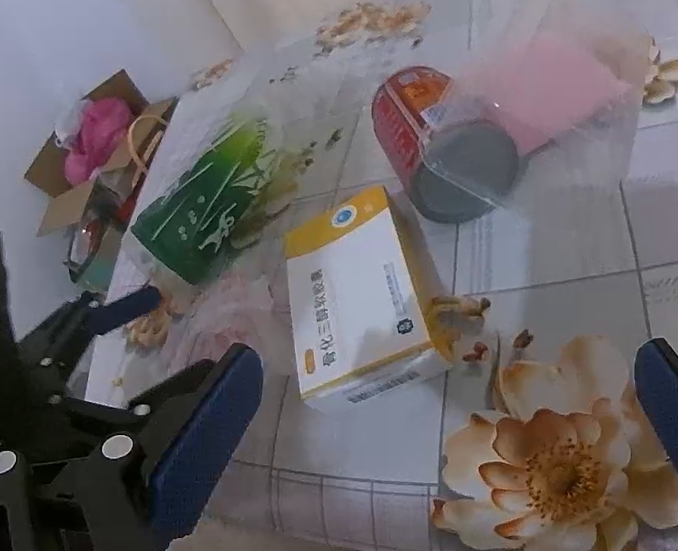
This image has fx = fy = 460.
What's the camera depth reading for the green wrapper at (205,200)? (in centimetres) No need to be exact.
Roughly 33 cm.
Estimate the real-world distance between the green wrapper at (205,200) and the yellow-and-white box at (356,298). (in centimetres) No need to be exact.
Roughly 16 cm.
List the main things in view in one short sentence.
There is a white and yellow box, a green package, a red can, clear and pink plastic packaging, a floral tablecloth, an open cardboard box and a black and blue gripper.
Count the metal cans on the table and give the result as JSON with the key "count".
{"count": 1}
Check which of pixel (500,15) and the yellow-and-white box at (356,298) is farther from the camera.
Pixel (500,15).
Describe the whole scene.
Several packaged items lie on a table covered with a pale, flower-patterned tablecloth, with parts of a black and blue gripper in the foreground. A white and yellow box sits in the middle, with a green package and a red can lying behind it. An open cardboard box holding assorted things, including something bright pink, is beyond the table on the left.
